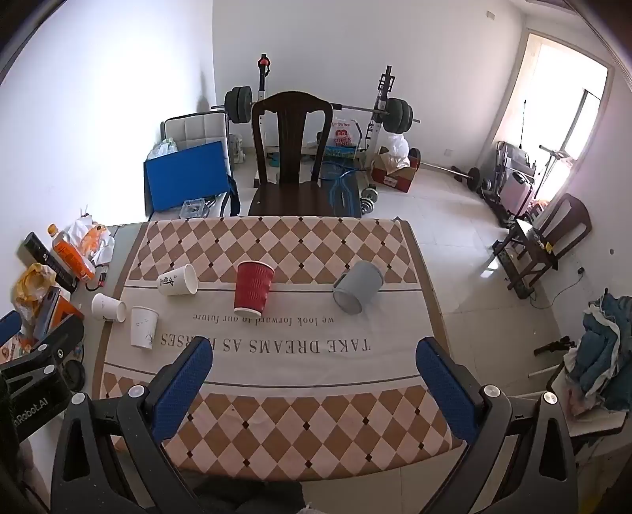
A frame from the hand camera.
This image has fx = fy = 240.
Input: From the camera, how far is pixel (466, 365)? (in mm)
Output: About 1177 mm.
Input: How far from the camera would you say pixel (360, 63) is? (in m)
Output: Maybe 1.533 m.
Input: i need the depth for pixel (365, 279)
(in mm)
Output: Close to 531 mm.
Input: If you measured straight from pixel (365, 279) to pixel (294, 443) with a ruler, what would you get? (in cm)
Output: I'd say 38.0 cm.
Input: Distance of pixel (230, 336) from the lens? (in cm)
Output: It's about 50.8 cm away.
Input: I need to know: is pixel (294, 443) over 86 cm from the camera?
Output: No.
